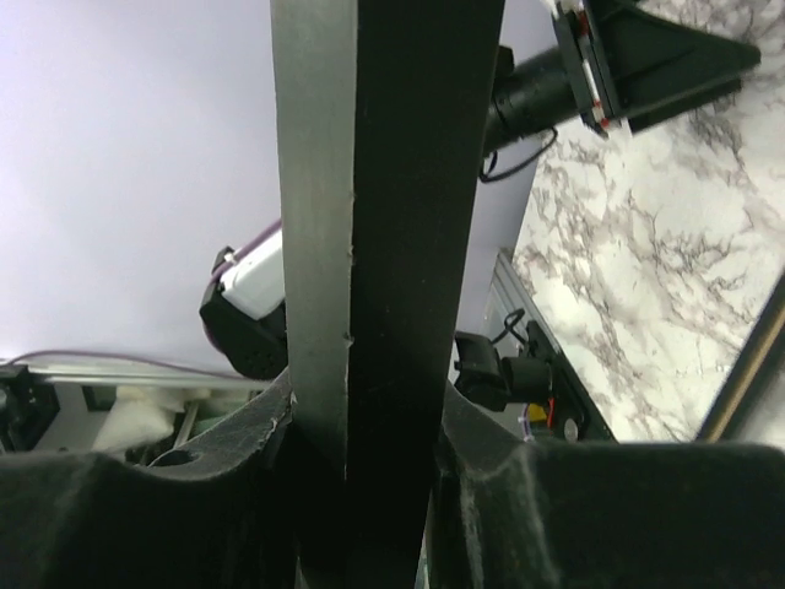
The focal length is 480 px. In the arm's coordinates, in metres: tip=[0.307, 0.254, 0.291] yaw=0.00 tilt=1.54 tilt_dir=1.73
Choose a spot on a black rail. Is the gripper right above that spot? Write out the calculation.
Black rail: at (393, 246)
Going straight down, the gripper lands: right of the picture
Error right in the picture ≈ 0.082 m (as if seen from straight overhead; perspective puts the point's pixel left of the landing spot)
Error up in the picture ≈ -0.018 m
Picture right, in the arm's axes = (cos(yaw), sin(yaw)) = (cos(0.00), sin(0.00)) = (1.000, 0.000)
Picture up, in the arm's axes = (-sin(yaw), cos(yaw)) = (0.000, 1.000)
Move = error right · picture right + error up · picture up = 0.082 · (1.000, 0.000) + (-0.018) · (0.000, 1.000) = (0.082, -0.018) m
New position = tip + move = (0.307, 0.254) + (0.082, -0.018) = (0.389, 0.236) m
Length of the move = √(0.082² + (-0.018)²) = 0.084 m
Lined up (within 0.02 m)? 0.084 ≥ 0.02, so no
